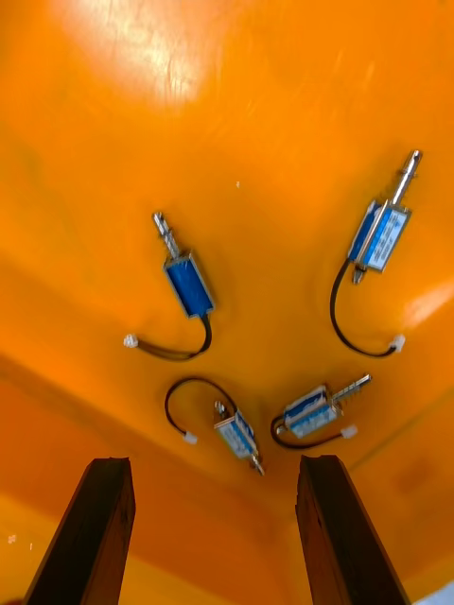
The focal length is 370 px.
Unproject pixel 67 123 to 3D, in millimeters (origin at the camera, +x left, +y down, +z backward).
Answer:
(64, -73, -158)

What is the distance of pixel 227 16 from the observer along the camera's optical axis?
0.143 metres

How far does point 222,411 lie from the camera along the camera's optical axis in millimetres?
207

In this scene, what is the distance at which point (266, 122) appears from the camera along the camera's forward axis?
0.158 m

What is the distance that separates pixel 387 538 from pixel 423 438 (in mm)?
58

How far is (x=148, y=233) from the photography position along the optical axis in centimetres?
17.7

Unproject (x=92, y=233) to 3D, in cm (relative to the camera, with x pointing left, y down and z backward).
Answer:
(6.0, -2.9, -17.6)

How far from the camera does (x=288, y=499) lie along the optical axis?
0.806 ft

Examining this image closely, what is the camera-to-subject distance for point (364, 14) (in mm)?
144

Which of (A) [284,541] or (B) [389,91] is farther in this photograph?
(A) [284,541]

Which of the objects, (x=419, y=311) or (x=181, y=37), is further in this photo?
(x=419, y=311)

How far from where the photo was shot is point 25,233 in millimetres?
176

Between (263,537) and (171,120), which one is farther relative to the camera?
(263,537)

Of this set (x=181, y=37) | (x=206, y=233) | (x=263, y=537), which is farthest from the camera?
(x=263, y=537)

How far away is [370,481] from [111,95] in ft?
0.823

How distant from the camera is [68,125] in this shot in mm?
158

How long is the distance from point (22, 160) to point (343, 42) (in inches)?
5.68

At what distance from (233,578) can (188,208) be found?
19.5cm

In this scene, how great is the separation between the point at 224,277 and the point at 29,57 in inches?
4.87

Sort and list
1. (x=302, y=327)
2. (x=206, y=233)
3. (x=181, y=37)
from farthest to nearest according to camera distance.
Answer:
(x=302, y=327) → (x=206, y=233) → (x=181, y=37)

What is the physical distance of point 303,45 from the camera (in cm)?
14.7

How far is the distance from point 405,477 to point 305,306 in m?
0.117

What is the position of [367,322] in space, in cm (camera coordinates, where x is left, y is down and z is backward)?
(-7.9, 1.6, -19.6)
